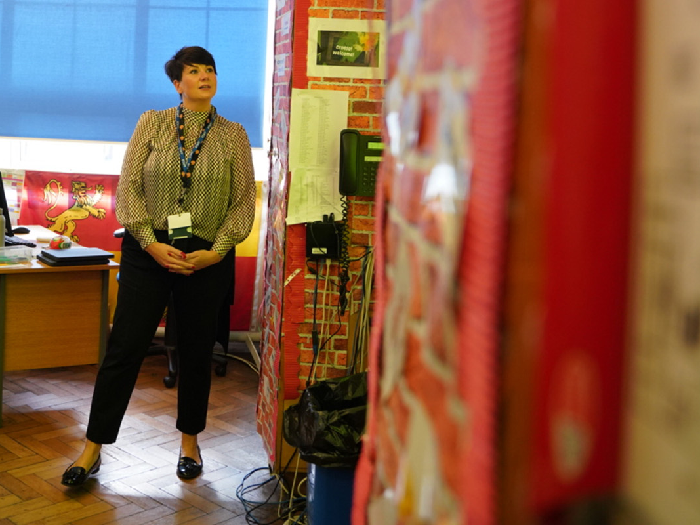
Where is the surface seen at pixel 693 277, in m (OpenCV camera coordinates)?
(0.14, 0.01, 0.34)

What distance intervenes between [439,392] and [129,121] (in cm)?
504

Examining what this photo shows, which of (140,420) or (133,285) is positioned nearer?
(133,285)

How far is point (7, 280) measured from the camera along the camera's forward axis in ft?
12.0

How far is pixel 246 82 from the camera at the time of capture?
5.21 metres

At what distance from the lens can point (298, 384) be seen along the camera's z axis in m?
2.99

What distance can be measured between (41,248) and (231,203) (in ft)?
5.05

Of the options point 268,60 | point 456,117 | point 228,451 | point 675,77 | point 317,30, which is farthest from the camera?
point 268,60

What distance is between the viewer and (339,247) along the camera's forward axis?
9.44 feet

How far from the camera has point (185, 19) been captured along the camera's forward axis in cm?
519

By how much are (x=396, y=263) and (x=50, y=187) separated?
4858mm

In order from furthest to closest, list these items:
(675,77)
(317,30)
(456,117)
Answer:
(317,30) > (456,117) > (675,77)

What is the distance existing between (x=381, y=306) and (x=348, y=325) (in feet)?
7.34

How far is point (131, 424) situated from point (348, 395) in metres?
1.59

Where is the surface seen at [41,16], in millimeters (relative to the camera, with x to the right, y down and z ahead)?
(-1910, -1524, 5133)

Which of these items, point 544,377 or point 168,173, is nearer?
point 544,377

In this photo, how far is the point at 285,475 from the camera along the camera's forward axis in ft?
10.4

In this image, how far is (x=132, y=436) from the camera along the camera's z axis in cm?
366

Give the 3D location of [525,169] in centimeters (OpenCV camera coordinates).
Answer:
(8, -4, 39)

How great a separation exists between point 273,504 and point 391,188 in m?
2.55

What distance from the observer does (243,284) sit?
512cm

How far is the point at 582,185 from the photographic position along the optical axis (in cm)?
36

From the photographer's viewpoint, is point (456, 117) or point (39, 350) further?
point (39, 350)
